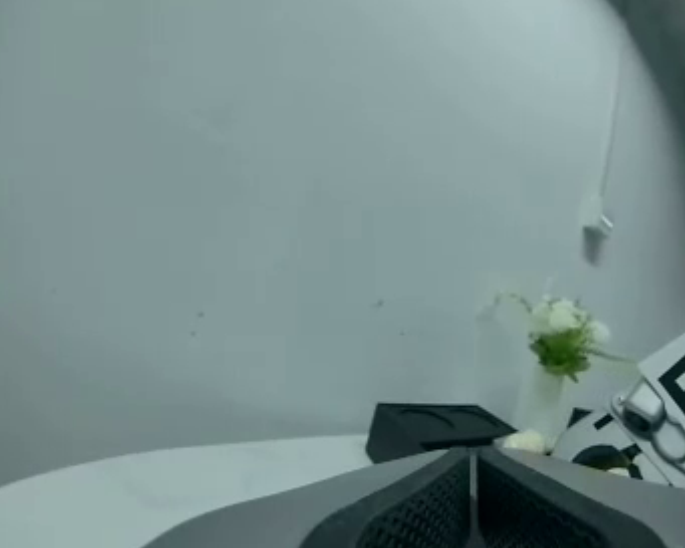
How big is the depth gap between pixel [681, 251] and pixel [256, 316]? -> 15.8in.
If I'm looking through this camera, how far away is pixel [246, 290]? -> 17.1in.
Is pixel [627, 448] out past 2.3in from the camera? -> Yes.
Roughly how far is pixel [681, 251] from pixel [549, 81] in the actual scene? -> 47.4in.
